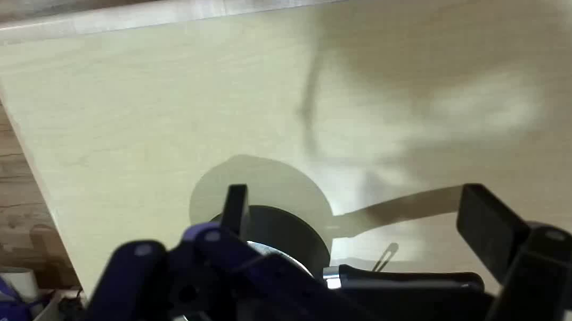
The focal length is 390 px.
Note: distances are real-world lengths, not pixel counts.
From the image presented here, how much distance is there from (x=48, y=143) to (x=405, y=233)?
0.525 meters

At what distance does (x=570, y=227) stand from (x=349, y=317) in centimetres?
55.2

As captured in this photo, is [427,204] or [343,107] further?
[427,204]

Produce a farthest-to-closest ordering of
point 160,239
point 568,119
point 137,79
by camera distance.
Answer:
point 160,239 > point 137,79 > point 568,119

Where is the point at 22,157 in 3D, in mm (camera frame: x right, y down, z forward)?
(-1067, -14, 1573)

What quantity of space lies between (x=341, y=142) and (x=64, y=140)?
395 millimetres

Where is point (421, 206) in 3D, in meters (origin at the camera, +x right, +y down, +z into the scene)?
(0.179, 0.061, 0.517)

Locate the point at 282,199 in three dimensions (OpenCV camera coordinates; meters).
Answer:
(-0.005, 0.054, 0.545)

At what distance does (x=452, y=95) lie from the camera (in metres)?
0.452

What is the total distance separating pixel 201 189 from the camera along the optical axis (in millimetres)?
559

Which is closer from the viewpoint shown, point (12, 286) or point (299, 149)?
point (299, 149)

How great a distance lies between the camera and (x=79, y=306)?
1647 mm

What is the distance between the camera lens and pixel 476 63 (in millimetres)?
433

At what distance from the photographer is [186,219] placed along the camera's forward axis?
586mm

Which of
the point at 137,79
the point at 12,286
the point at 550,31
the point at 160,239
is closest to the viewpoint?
the point at 550,31

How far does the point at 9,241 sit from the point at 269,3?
1.913 metres

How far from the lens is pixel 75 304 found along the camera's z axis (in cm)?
164.8

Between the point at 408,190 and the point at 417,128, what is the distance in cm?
8.6

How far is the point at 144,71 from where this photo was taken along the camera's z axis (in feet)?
1.632

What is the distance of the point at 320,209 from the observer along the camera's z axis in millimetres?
542

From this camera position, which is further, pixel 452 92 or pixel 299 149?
pixel 299 149

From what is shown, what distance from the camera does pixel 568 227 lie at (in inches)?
19.65

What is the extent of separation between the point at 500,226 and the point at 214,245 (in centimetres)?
9.4
